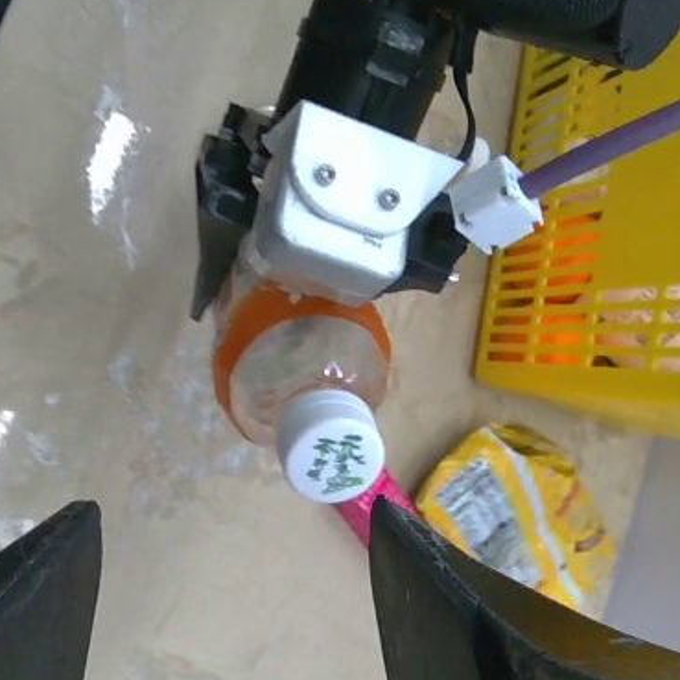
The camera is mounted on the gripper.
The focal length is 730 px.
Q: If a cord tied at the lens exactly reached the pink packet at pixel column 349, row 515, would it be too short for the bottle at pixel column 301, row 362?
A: No
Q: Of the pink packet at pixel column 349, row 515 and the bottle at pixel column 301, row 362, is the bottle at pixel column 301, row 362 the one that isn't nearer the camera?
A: No
